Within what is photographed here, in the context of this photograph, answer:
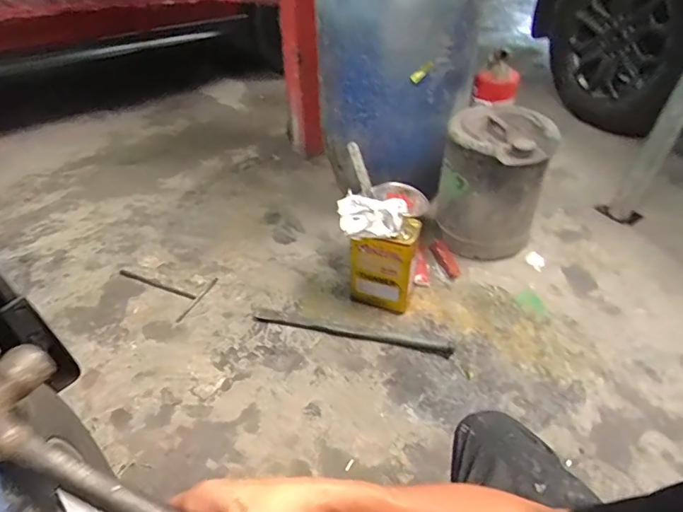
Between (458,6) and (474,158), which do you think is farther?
(474,158)

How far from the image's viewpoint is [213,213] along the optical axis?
5.835ft

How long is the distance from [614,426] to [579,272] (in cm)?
51.6

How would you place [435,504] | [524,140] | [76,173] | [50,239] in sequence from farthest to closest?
[76,173]
[50,239]
[524,140]
[435,504]

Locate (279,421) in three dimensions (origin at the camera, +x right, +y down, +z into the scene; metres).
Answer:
(-0.147, 0.394, 1.093)

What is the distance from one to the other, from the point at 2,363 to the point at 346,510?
34.1 centimetres

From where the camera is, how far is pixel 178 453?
104.4 centimetres

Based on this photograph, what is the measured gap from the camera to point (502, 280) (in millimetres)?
1441

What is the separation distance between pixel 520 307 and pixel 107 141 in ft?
7.386

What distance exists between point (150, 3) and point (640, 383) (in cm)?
237.0

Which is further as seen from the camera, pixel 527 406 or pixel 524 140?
pixel 524 140

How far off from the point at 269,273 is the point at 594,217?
1112 millimetres

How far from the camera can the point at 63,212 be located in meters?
1.901

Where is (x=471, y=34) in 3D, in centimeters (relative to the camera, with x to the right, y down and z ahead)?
(37.6, -64.3, 133.3)

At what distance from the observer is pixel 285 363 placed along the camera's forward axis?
4.045 feet

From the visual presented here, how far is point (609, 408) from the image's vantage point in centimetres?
103.3

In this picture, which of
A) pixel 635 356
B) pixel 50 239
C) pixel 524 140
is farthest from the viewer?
pixel 50 239

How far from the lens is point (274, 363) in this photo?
123.4 centimetres

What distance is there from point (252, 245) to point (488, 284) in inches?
32.34

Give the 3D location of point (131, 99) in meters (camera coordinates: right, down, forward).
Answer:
(-1.138, -0.850, 2.494)

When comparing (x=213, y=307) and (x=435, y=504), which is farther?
(x=213, y=307)

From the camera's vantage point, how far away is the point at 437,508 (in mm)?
409

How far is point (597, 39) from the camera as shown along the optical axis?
5.462 ft
